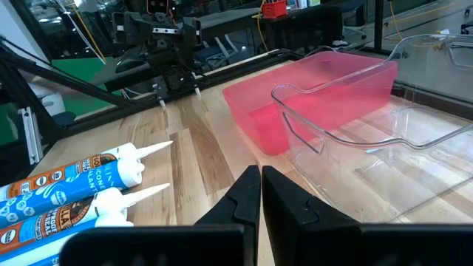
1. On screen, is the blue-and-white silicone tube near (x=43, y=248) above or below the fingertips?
below
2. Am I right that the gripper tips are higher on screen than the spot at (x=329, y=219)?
yes
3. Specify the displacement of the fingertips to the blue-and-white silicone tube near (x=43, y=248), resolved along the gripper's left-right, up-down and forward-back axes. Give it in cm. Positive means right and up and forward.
[-21.8, -14.5, 9.4]
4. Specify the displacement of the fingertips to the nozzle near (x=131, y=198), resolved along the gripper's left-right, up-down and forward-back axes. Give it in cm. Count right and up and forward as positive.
[-15.3, -13.3, 16.4]
